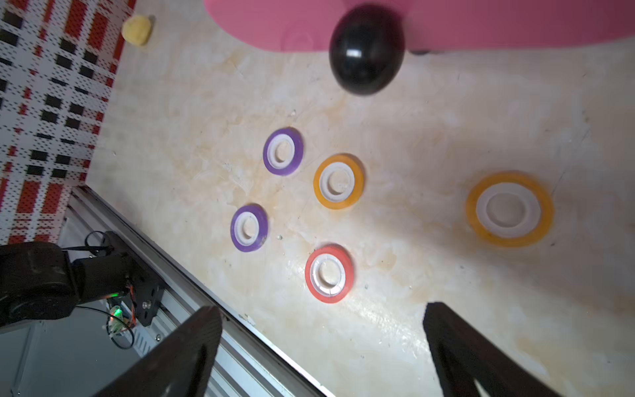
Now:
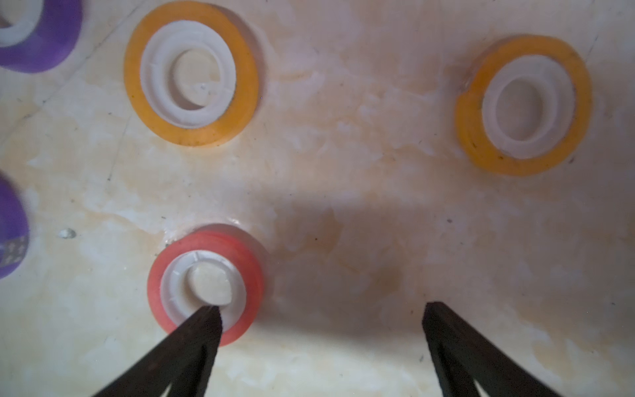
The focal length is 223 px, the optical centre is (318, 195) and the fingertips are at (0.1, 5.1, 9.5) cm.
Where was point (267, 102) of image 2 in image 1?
[366, 193]
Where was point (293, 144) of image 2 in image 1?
[375, 213]
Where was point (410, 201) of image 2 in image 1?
[436, 251]
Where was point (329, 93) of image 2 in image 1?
[395, 191]
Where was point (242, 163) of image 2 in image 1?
[351, 218]
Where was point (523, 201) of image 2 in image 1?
[513, 265]
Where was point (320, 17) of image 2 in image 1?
[393, 159]
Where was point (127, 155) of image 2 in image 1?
[307, 209]
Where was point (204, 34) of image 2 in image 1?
[344, 166]
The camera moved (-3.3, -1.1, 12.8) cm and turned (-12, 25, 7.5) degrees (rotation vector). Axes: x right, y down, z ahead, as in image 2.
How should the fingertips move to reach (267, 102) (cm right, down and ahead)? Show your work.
Match in image 1: (366, 193)
Lens distortion: small, but non-square pixels can throw off triangulation
Depth ≈ 10.7 cm
Right of the camera ≈ -2.5 cm
Down from the camera ≈ -4.1 cm
From the fingertips = (right, down, depth) - fingertips = (-2.5, -4.1, 10.7) - (0.1, 5.1, 9.5) = (-2.6, -9.2, 1.2) cm
Would the fingertips close on that exact spot? no
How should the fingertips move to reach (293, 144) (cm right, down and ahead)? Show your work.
Match in image 1: (375, 213)
Lens distortion: small, but non-square pixels can throw off triangulation
Depth ≈ 11.0 cm
Right of the camera ≈ -1.3 cm
Down from the camera ≈ -2.3 cm
From the fingertips = (right, down, depth) - fingertips = (-1.3, -2.3, 11.0) - (0.1, 5.1, 9.5) = (-1.4, -7.4, 1.5) cm
Would the fingertips close on that exact spot? no
